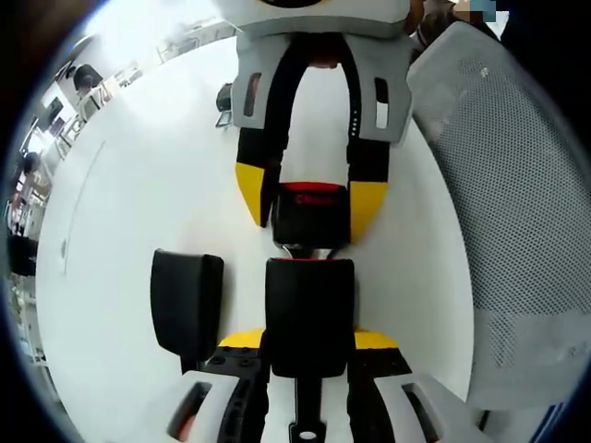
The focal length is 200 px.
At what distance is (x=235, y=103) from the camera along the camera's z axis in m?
0.092

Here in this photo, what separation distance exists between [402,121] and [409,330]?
0.141 meters

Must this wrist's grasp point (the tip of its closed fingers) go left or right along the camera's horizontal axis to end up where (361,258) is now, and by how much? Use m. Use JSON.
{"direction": "right", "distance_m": 0.038}

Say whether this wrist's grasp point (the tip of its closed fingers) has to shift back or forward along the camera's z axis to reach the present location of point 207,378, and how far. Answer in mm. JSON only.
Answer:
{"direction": "back", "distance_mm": 66}

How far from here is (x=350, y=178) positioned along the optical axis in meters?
0.103

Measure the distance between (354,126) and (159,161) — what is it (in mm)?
212

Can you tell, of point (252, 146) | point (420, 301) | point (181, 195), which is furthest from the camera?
point (181, 195)

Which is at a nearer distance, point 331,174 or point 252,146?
point 252,146

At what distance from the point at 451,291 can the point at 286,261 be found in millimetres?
140

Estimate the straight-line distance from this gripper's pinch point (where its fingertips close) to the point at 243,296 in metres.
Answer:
0.051

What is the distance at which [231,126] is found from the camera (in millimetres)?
178

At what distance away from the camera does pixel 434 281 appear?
131 mm

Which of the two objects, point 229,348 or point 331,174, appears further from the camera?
point 331,174

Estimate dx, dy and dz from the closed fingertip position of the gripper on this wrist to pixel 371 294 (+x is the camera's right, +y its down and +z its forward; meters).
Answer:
(0.044, -0.017, 0.014)

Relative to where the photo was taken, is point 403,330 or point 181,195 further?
point 181,195

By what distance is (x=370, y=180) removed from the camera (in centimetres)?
10.0

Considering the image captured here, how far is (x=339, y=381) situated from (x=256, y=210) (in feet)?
0.448

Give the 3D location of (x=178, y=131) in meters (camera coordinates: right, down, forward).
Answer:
(-0.158, -0.131, 0.182)

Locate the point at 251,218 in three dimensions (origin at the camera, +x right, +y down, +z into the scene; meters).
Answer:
(-0.041, -0.014, 0.146)

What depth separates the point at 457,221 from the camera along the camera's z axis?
5.76 inches

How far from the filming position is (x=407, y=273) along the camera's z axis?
134 millimetres

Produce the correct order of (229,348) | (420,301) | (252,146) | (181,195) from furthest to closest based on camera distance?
(181,195) > (420,301) > (252,146) > (229,348)

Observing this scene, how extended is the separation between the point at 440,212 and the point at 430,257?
0.150 ft

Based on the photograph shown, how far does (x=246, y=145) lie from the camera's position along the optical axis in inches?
4.18

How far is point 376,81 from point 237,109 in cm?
8.0

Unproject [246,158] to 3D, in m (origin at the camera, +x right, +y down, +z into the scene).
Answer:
(-0.036, -0.048, 0.109)

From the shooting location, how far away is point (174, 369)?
108mm
